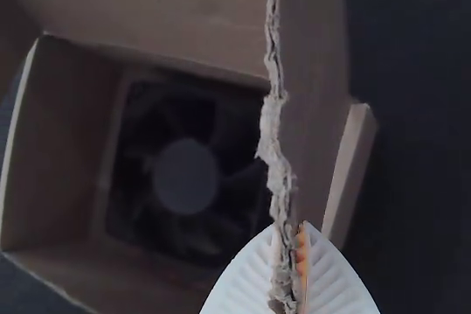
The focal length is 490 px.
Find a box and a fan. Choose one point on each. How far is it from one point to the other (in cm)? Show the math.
Box: pixel (52, 159), depth ~ 25.3 cm
Fan: pixel (184, 177), depth ~ 26.4 cm
Offset in the image plane ~ 8.2 cm
Depth offset = 26.4 - 25.3 = 1.1 cm
Straight-line distance = sqrt(offset in the image plane**2 + depth offset**2) = sqrt(8.2**2 + 1.1**2) = 8.3 cm
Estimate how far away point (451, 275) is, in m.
0.249
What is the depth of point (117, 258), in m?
0.280
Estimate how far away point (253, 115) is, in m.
0.257
